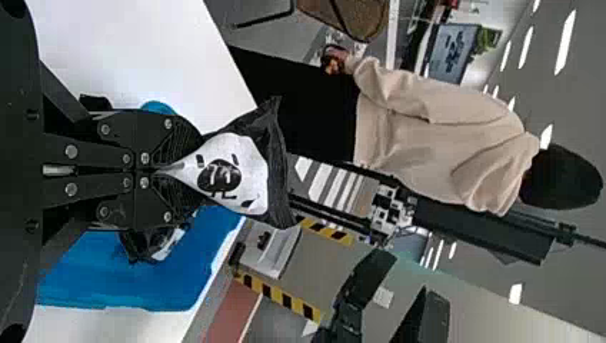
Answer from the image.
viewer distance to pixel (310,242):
2672 mm
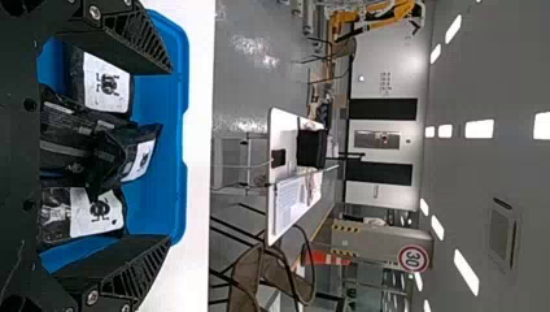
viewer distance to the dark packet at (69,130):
291 mm
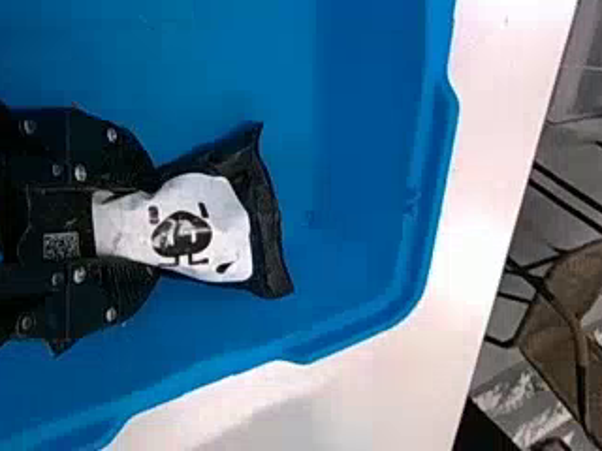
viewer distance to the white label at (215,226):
179 mm
